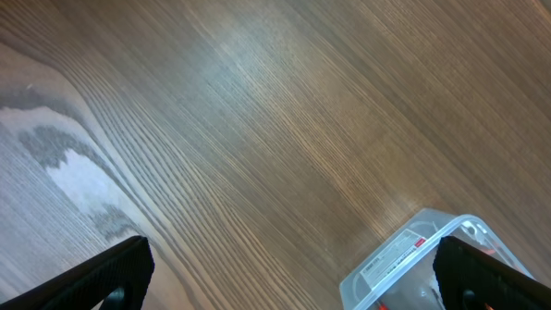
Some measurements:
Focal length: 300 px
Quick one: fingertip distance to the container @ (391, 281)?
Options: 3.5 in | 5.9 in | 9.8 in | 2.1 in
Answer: 9.8 in
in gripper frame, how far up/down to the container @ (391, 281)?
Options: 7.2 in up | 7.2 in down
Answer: 7.2 in down
